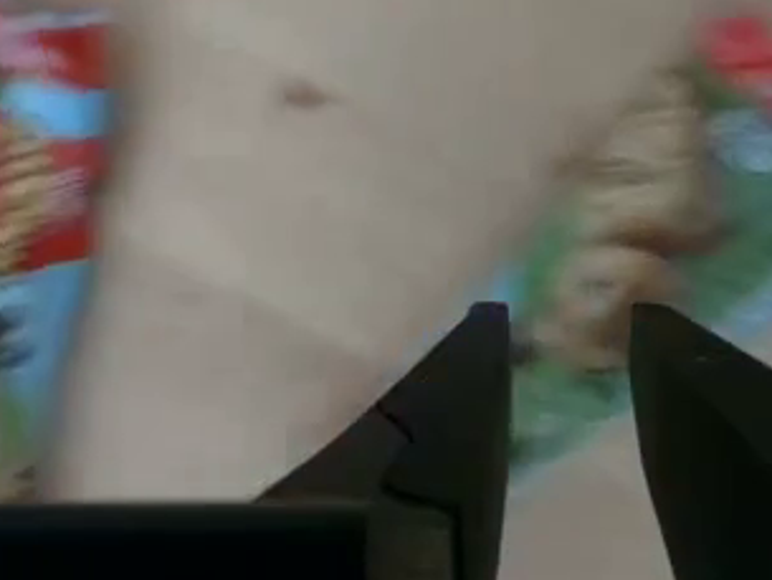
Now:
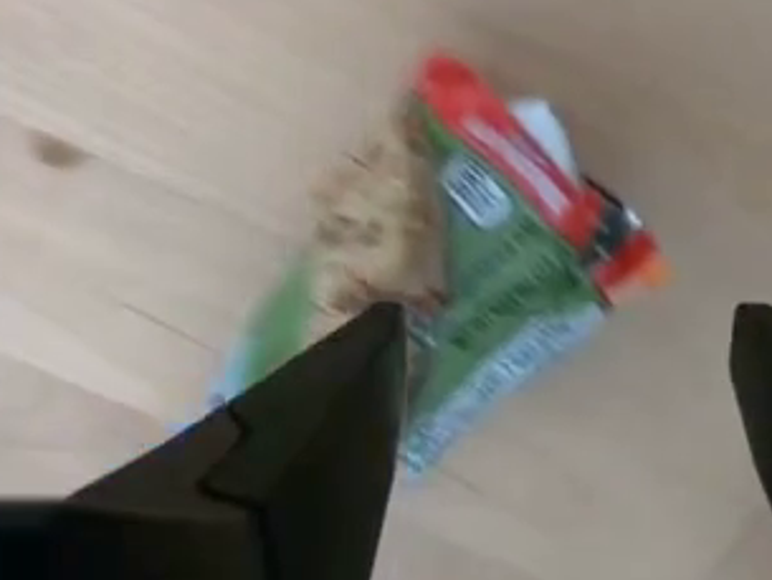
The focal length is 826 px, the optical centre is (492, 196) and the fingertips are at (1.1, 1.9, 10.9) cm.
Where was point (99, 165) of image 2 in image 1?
[342, 108]
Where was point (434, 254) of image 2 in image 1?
[700, 200]
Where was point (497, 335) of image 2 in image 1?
[761, 280]
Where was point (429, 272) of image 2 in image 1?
[694, 216]
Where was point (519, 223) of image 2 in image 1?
out of view
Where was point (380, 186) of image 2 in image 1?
[651, 134]
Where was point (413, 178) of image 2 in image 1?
[684, 128]
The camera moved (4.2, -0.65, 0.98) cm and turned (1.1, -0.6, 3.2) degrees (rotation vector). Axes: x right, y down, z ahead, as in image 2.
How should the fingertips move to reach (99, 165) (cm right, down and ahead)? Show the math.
Match in image 1: (342, 108)
Lens distortion: small
With the camera's turn undone = (342, 108) rotated by (-1.1, 0.6, -3.2) degrees = (347, 132)
Shift in x = 347 - 99 = 248 px
Pixels from centre = 347 - 492 = -145 px
Depth = (focal length · move right - pixels from centre · move ahead) / shift = (826 · 4.2 - (-145) · 0.98) / 248 = (3469.2 - (-142.1)) / 248 = 3611.3 / 248 = 14.6 cm
Right of the camera = (x - centre x) · depth / focal length = (99 - 492) · 14.6 / 826 = -6.9 cm
Down from the camera = (y - centre y) · depth / focal length = (165 - 196) · 14.6 / 826 = -0.5 cm
Offset = (right, down, depth) - fingertips = (-6.9, -0.5, 14.6) - (1.1, 1.9, 10.9) = (-8.0, -2.4, 3.7) cm
Would closing now pinch that exact spot? no
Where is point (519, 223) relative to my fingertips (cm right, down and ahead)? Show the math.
Match in image 1: out of view, so can't triangulate
Depth by eye ≈ 12.5 cm
Right of the camera = (x - centre x) · depth / focal length = (519 - 492) · 12.5 / 826 = 0.4 cm
Down from the camera = (y - centre y) · depth / focal length = (223 - 196) · 12.5 / 826 = 0.4 cm
Offset = (right, down, depth) - fingertips = (0.4, 0.4, 12.5) - (1.1, 1.9, 10.9) = (-0.7, -1.5, 1.6) cm
Would closing now pinch that exact spot? no
